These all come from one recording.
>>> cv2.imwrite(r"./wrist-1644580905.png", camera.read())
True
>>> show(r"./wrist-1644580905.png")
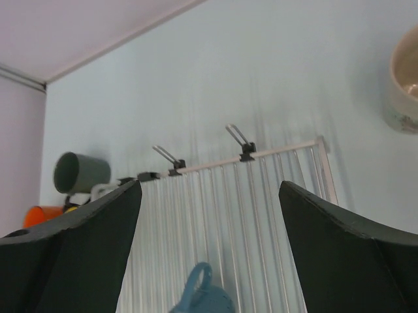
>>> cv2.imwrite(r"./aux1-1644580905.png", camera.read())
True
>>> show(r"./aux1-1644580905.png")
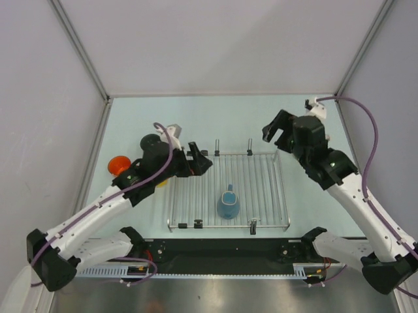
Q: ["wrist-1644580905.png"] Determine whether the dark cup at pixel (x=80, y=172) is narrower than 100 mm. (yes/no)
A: Yes
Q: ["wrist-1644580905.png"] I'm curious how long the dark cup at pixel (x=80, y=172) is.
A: About 119 mm
